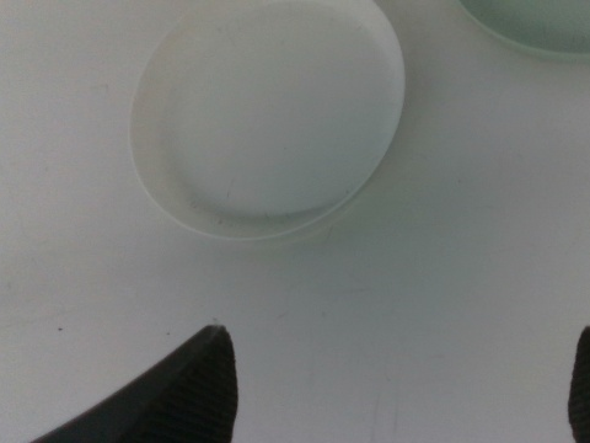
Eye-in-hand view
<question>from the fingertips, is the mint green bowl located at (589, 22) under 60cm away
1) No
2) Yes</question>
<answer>2</answer>
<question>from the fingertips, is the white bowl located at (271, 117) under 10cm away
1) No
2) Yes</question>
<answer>1</answer>
